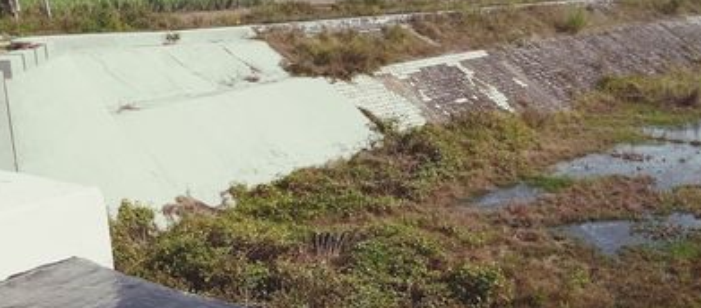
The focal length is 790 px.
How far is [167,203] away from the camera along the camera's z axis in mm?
13746

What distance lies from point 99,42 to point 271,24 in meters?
7.66

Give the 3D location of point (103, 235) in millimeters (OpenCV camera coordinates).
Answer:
(-678, 225, 2227)

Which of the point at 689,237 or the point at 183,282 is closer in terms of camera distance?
the point at 183,282

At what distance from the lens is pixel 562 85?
92.3ft

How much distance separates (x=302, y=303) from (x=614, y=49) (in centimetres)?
2797

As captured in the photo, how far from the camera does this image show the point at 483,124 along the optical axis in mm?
21765

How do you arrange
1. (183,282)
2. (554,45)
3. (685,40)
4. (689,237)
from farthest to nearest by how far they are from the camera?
(685,40) → (554,45) → (689,237) → (183,282)

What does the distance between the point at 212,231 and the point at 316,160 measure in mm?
5824

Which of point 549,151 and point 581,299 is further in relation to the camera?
point 549,151

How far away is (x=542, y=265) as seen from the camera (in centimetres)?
1203

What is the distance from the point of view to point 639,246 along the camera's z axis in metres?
13.2

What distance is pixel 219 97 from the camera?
17.4 metres

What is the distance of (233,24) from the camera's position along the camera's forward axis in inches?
1032

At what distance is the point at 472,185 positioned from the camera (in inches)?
691

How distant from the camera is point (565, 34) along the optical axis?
33.2m

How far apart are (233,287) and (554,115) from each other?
16.7 meters

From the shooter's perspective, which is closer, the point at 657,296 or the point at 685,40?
the point at 657,296

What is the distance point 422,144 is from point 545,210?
4.48 metres

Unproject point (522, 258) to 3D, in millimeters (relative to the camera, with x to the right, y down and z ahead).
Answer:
(2732, 1665, 12411)

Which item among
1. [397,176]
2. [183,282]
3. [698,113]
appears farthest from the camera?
[698,113]

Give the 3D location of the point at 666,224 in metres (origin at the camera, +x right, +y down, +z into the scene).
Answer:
(5.87, 1.31, 14.38)

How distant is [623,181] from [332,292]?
9.99 meters
